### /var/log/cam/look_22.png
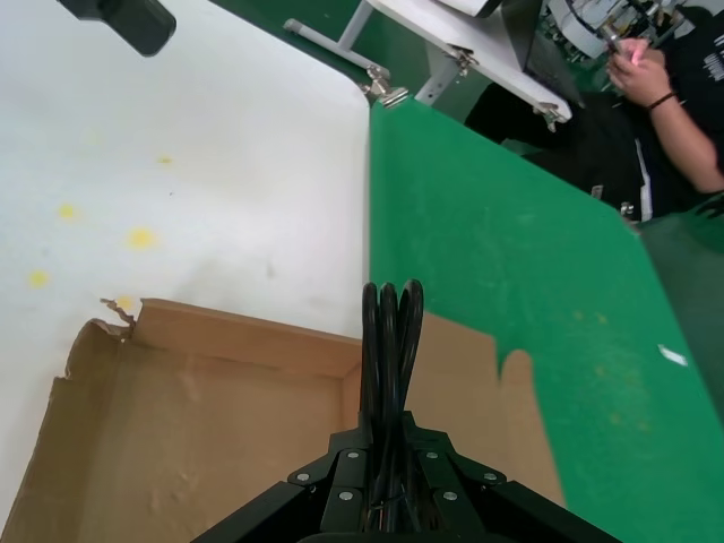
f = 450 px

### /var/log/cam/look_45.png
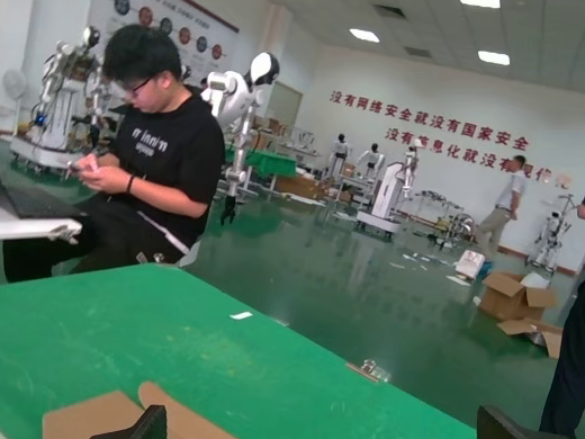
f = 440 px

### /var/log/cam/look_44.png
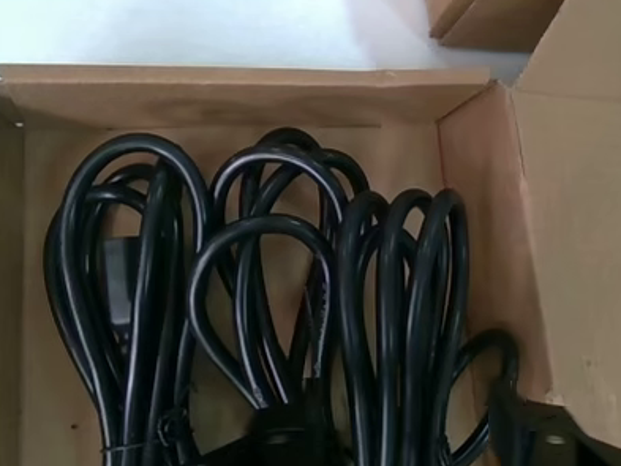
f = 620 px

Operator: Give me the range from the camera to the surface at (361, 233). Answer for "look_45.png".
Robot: The camera sees the surface at (361, 233) at a depth of 6.074 metres.
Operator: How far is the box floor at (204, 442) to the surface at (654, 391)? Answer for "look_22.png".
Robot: The box floor at (204, 442) and the surface at (654, 391) sit about 0.589 metres from each other.
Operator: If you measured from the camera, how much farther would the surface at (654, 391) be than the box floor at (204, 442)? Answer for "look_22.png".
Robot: The surface at (654, 391) is farther from the camera than the box floor at (204, 442) by 0.298 metres.
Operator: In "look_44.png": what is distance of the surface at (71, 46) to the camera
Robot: By my estimate, the surface at (71, 46) is 0.259 metres from the camera.
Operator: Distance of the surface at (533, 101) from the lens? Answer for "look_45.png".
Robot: The depth of the surface at (533, 101) is 6.478 metres.
